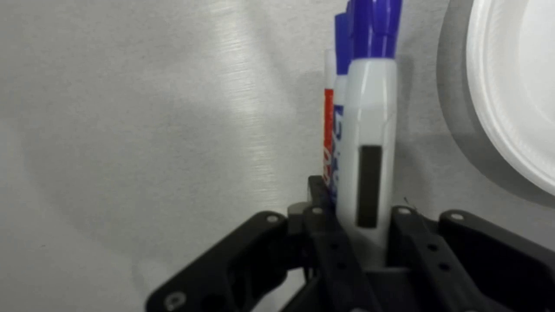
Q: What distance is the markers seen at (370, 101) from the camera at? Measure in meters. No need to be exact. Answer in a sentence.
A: From where the picture was taken, the markers seen at (370, 101) is about 0.11 meters away.
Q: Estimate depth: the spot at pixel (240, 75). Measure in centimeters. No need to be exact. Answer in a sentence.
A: The distance from the camera to the spot at pixel (240, 75) is 24 centimeters.
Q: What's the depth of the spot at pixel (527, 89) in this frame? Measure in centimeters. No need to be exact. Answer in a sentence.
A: In this image, the depth of the spot at pixel (527, 89) is roughly 20 centimeters.
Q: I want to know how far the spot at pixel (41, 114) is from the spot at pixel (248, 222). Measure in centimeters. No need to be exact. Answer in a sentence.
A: The Euclidean distance from the spot at pixel (41, 114) to the spot at pixel (248, 222) measures 27 centimeters.
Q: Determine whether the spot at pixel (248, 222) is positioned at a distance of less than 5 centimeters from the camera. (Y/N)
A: N
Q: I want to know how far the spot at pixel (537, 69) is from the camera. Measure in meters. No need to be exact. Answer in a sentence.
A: The camera is separated from the spot at pixel (537, 69) by 0.19 meters.
